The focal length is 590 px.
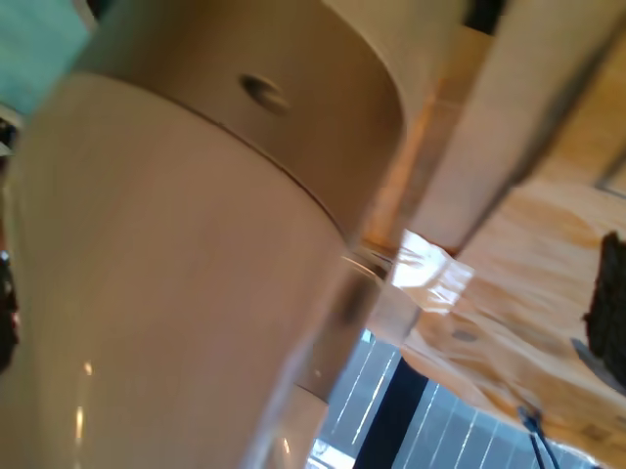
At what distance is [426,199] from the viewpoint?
32.1 centimetres

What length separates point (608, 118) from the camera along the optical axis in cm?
16.3

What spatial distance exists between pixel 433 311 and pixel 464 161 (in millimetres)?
251

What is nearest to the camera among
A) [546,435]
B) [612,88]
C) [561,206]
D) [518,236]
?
[612,88]

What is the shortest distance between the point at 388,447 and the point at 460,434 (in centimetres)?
99.9

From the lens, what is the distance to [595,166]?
17.9 cm

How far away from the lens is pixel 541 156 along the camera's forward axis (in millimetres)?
197

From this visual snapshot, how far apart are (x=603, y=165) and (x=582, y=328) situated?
0.767 ft

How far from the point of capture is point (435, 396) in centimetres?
343.8

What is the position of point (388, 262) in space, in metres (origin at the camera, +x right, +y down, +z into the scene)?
(0.062, 0.019, 0.468)

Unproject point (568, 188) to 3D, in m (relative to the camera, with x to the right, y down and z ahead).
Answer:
(0.085, -0.016, 0.197)

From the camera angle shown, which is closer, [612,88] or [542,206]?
[612,88]

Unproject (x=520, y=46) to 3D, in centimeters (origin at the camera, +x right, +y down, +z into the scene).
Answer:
(6.0, -5.5, 17.2)

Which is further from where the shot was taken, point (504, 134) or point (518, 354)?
point (518, 354)

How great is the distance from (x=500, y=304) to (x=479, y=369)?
16.4cm

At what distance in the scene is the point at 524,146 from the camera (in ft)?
0.698

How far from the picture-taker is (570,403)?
0.523 metres

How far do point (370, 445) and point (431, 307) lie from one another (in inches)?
98.03

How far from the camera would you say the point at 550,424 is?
585 millimetres

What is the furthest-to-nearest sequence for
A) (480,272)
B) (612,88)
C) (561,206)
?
(480,272) > (561,206) > (612,88)

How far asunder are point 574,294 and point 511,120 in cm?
16.5

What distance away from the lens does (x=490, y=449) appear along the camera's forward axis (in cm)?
360.1

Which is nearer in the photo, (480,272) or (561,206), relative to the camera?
(561,206)
